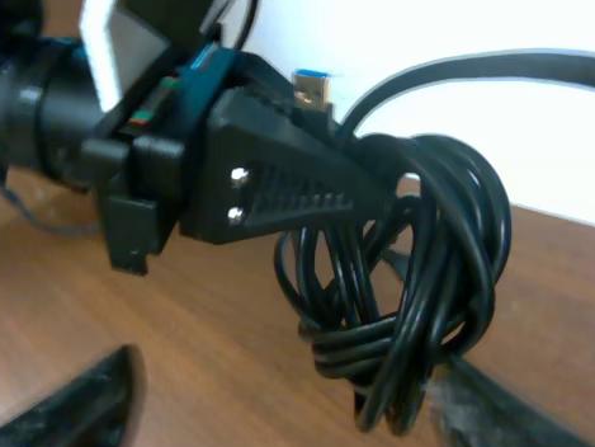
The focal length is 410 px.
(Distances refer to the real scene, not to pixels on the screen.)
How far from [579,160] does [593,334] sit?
23.0 centimetres

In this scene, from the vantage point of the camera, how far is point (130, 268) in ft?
0.48

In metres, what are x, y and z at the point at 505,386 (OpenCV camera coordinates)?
(0.209, 0.164, 0.415)

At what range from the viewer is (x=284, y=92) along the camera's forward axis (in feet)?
0.52

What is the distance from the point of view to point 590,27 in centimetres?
45.7

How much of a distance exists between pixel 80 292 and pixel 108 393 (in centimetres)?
63.8

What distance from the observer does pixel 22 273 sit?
0.70 meters

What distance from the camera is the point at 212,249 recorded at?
67.0 cm

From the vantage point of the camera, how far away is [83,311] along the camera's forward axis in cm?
60.2

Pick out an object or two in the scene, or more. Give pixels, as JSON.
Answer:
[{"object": "cables", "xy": [421, 295]}]

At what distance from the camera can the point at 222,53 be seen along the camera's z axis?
155mm

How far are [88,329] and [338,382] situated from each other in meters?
0.36

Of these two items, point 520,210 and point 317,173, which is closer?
point 317,173

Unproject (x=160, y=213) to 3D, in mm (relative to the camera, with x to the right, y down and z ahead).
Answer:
(-44, -3, 133)

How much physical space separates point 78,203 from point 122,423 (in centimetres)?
89.9

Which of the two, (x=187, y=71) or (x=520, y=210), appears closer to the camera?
(x=187, y=71)

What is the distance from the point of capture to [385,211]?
6.69 inches

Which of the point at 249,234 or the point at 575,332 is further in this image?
the point at 575,332
